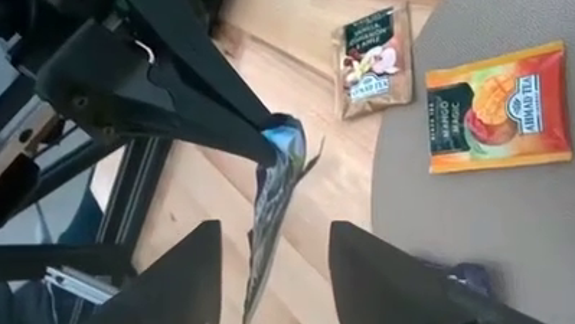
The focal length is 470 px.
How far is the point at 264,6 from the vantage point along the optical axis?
1.483 ft

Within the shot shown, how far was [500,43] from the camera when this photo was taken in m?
0.291

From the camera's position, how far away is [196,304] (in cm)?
6.8

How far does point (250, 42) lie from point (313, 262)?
0.737 ft

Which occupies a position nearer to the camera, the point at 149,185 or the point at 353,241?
the point at 353,241

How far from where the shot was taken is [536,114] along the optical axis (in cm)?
26.9

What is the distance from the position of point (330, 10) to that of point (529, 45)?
16.1 cm

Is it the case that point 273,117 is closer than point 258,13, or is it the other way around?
point 273,117

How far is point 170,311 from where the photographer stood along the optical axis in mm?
62

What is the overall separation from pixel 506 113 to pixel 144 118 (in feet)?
0.683

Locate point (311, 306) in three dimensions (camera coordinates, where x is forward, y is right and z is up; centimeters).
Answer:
(37.5, 1.8, -11.4)

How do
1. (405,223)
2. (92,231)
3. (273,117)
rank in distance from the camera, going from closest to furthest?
1. (273,117)
2. (405,223)
3. (92,231)

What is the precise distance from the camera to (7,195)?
17.9 centimetres

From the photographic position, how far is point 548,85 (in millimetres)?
266

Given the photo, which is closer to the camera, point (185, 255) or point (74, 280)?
point (185, 255)

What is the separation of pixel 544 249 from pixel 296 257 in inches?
7.29

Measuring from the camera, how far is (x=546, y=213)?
0.265 meters

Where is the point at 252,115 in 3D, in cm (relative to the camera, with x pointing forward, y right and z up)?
(15.9, -1.2, 1.6)

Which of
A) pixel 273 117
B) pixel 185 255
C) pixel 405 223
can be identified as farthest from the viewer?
pixel 405 223

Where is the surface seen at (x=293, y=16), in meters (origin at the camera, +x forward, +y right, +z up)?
(0.421, 0.004, 0.130)

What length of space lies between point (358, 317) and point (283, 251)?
1.041ft

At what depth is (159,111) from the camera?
0.159m

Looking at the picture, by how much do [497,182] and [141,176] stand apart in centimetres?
41.3
